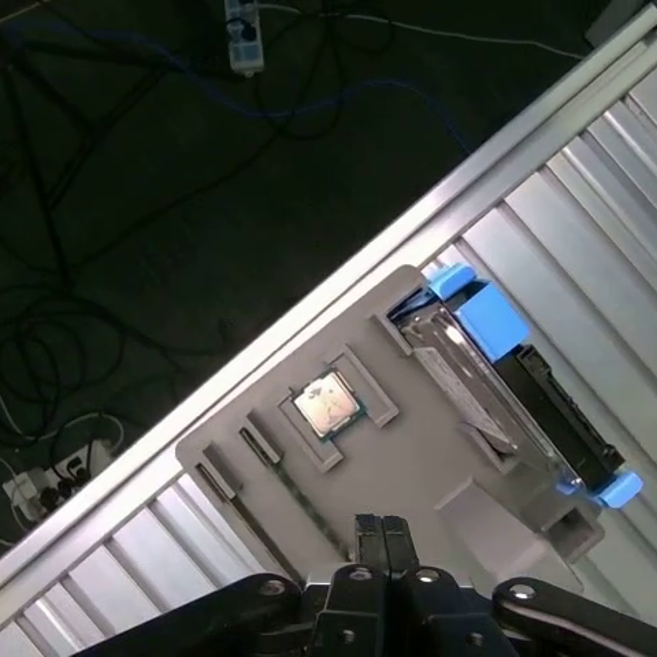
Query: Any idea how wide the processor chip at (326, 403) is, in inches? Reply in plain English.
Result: The real width of the processor chip at (326, 403) is roughly 1.3 in.
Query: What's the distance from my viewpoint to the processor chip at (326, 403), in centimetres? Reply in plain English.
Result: From where the picture was taken, the processor chip at (326, 403) is about 35.5 cm away.
